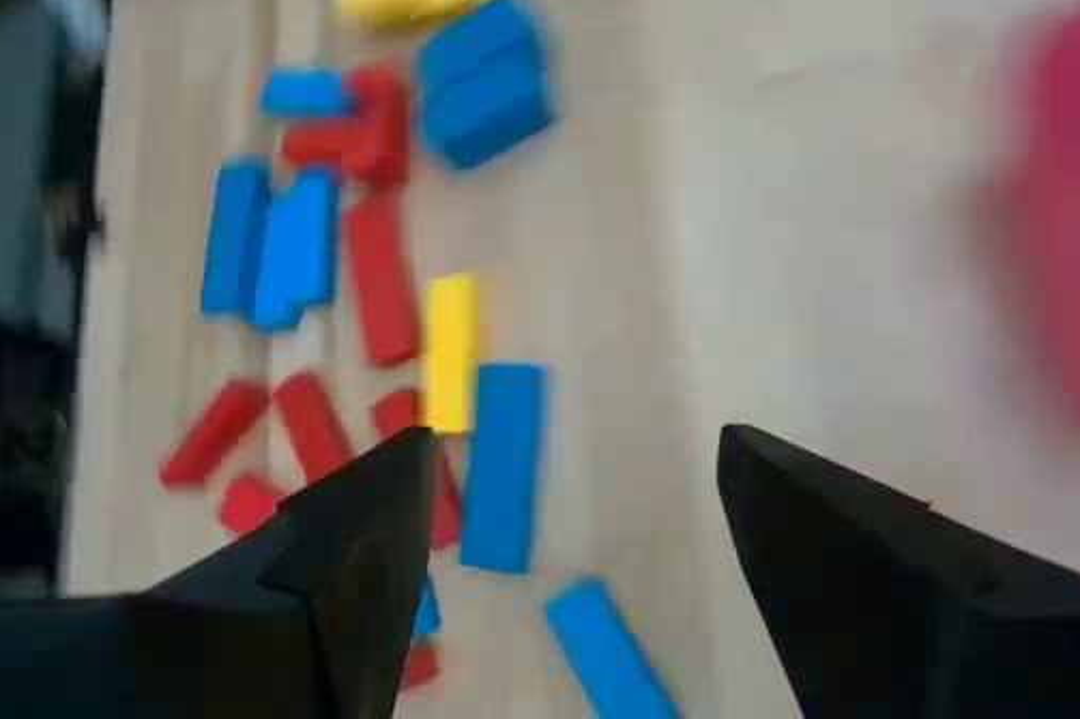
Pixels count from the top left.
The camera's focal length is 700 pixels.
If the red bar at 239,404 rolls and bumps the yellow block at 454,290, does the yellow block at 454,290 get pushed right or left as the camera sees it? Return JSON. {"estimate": "right"}
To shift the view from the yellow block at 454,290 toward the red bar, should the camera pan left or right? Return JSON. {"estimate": "left"}
